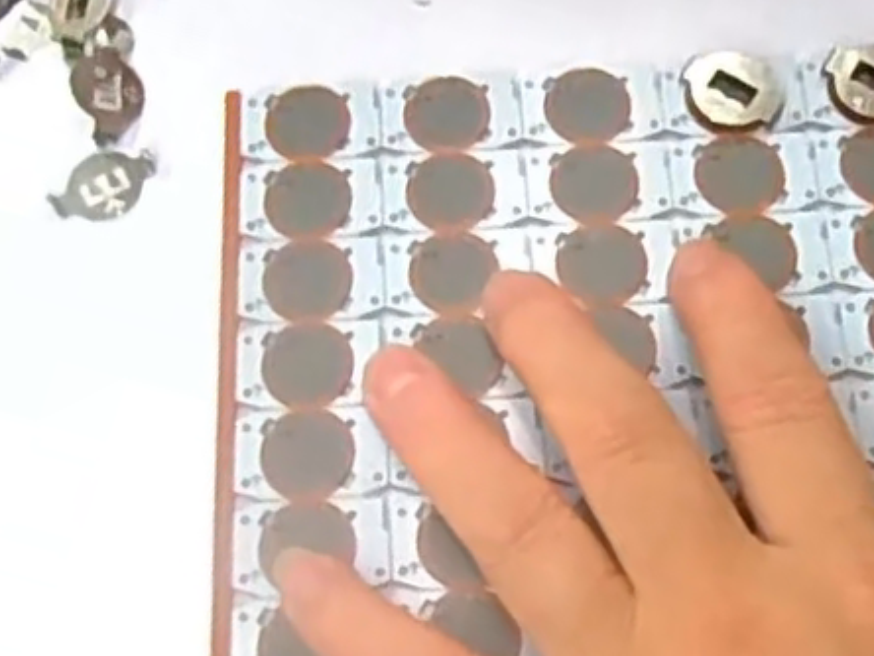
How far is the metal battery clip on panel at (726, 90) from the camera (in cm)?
27.1
